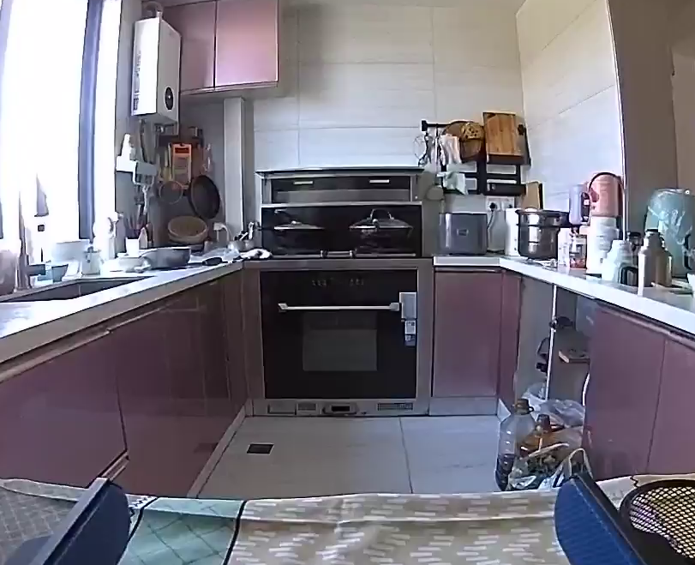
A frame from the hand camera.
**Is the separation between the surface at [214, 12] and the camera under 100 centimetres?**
no

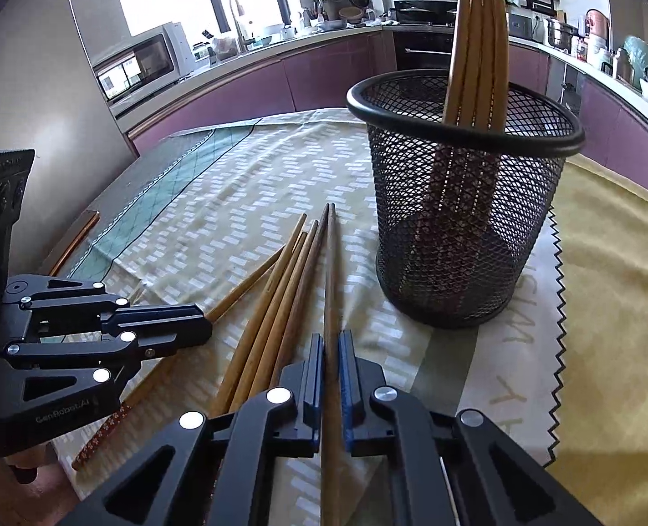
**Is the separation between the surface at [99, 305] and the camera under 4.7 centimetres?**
no

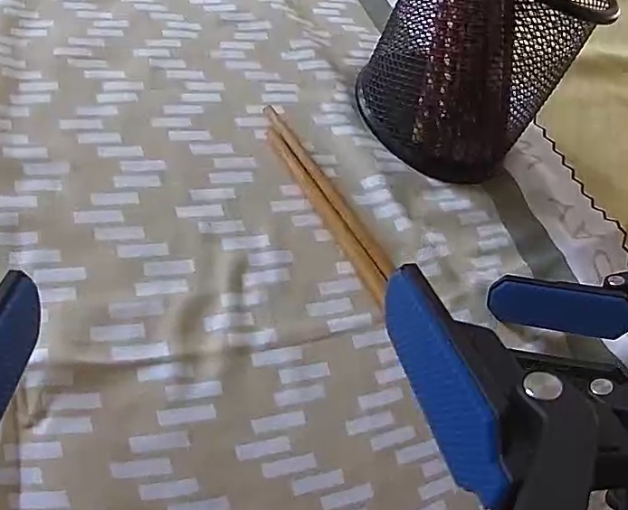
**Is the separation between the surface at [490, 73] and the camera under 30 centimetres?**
yes

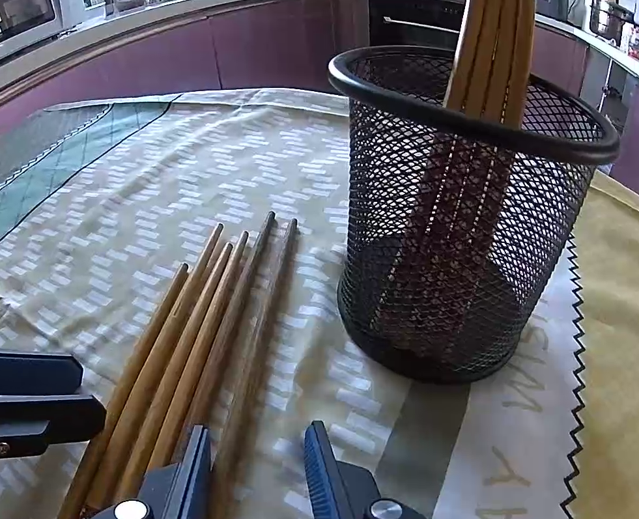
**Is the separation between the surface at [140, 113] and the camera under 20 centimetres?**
no

